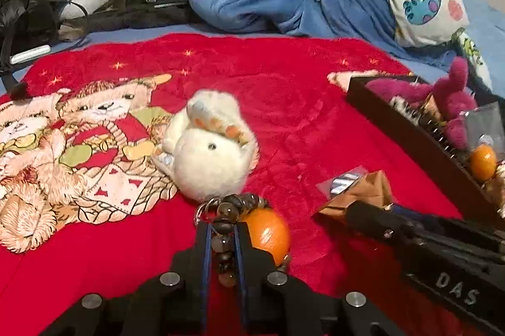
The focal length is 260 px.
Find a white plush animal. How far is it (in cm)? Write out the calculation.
Pixel: (206, 149)
Opposite edges: (175, 184), (242, 118)
Apparent size = √((242 − 175)² + (184 − 118)²) = 94 px
Physical size ≈ 6.7 cm
Distance from the camera = focal length × physical size ÷ apparent size = 260 × 6.7 ÷ 94 = 18.5 cm
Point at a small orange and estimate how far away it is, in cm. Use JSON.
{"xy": [269, 230], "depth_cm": 13.1}
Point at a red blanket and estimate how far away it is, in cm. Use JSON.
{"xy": [102, 238], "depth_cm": 15.8}
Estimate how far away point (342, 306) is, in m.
0.061
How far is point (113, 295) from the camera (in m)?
0.129
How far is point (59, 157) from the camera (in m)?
0.218
